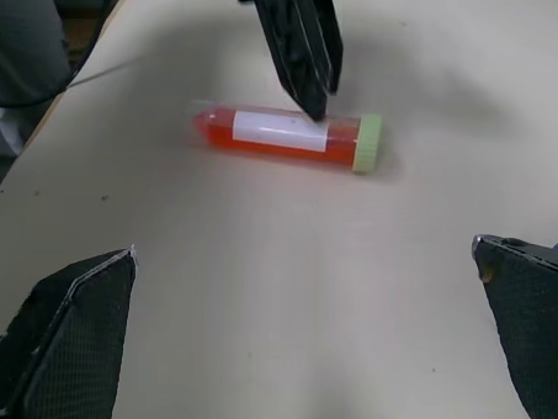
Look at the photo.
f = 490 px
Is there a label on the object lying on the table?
Yes, there is a label on its side.
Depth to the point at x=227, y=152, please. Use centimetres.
29.5 cm
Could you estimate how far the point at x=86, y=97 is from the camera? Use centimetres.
33.9 cm
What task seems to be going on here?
Picking up a tube
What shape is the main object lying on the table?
It is a long cylinder with a tapered end.
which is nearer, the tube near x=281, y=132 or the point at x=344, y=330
the point at x=344, y=330
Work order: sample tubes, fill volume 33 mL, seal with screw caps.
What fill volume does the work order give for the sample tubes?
The work order gives a fill volume of 33 mL.
